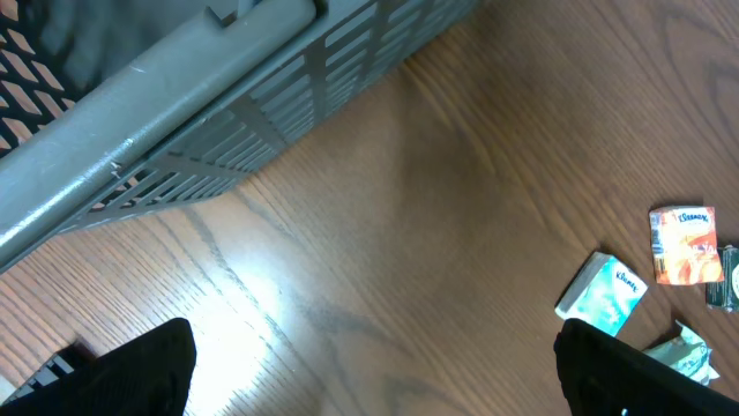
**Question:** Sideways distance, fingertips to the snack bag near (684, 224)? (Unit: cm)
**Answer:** Close to 29.7 cm right.

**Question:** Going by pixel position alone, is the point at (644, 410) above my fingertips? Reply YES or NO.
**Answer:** NO.

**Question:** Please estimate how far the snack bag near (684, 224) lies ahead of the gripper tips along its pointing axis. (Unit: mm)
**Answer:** Approx. 241 mm.

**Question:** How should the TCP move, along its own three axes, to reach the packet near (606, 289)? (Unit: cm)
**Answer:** Shift 21.9 cm right, 14.8 cm down and 20.8 cm forward.

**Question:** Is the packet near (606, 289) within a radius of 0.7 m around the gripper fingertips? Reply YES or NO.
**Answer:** YES

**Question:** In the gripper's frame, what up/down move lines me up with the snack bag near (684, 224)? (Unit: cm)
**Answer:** It's 9.7 cm down in the gripper's frame.

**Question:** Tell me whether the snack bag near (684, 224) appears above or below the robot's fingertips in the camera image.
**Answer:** In the camera image, the snack bag near (684, 224) is above the robot's fingertips.

